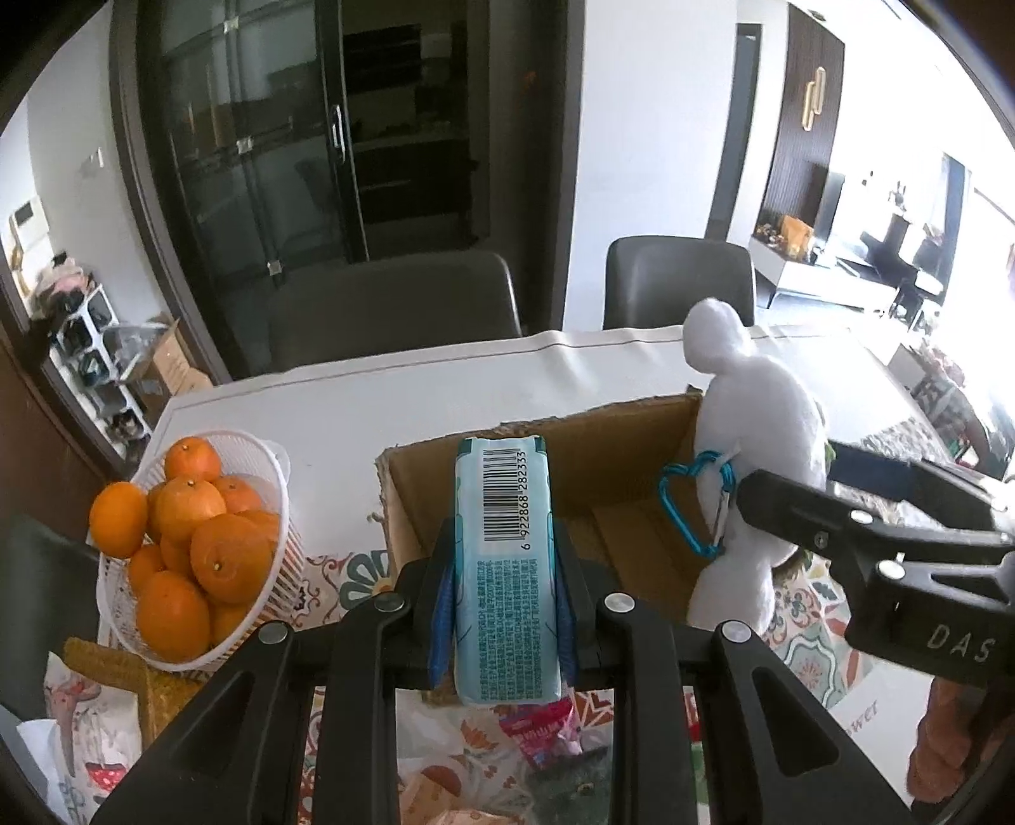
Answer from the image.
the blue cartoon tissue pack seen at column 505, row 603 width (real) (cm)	2.4
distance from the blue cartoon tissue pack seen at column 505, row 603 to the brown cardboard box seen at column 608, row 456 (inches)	8.5
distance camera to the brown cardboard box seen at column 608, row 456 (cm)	28.8
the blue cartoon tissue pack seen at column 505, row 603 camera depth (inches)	3.4
